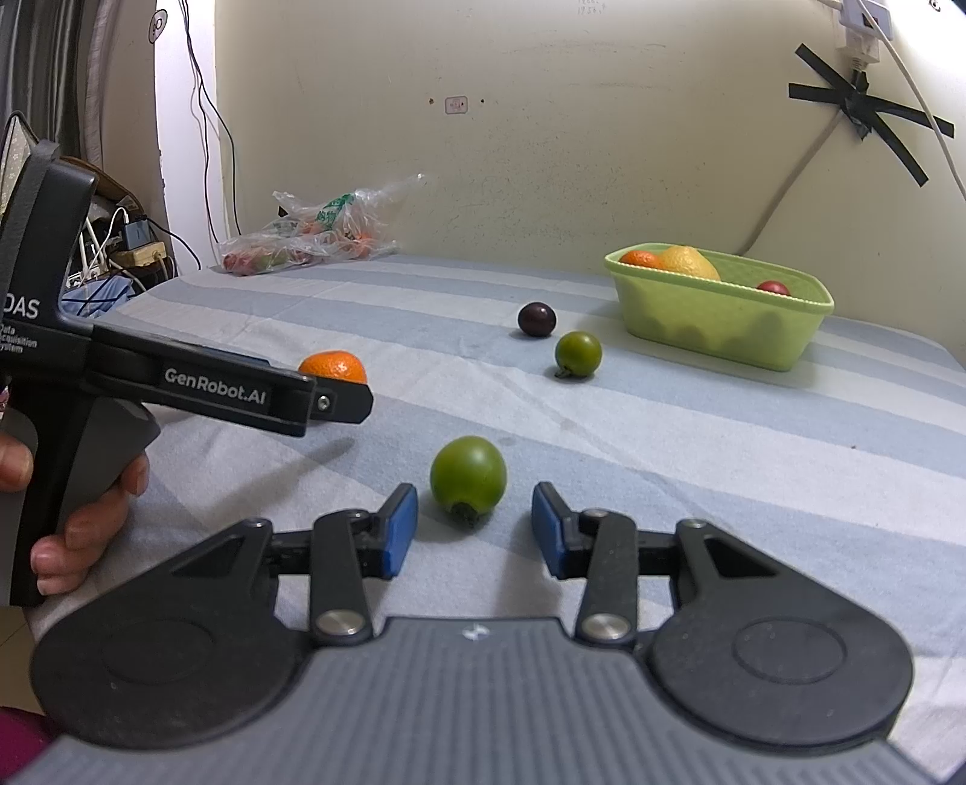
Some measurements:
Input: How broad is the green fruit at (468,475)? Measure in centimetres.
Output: 2.5 centimetres
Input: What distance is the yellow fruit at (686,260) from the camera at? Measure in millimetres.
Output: 295 millimetres
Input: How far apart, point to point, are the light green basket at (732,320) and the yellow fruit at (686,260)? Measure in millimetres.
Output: 67 millimetres
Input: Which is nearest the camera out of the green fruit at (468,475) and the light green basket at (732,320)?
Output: the green fruit
